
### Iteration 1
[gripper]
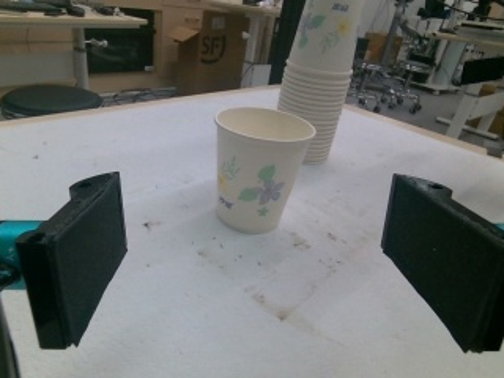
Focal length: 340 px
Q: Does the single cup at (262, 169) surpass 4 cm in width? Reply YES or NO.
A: YES
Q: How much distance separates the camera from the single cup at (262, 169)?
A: 23.1 cm

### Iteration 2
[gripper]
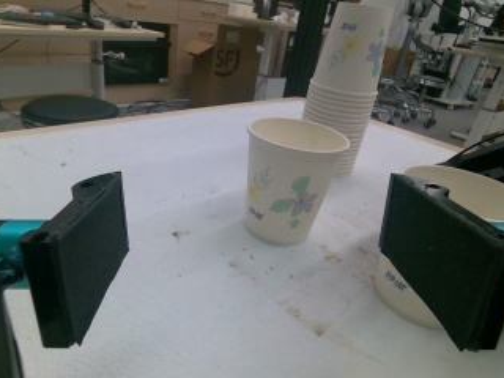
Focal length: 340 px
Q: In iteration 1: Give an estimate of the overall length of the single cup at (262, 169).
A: 10.0 cm
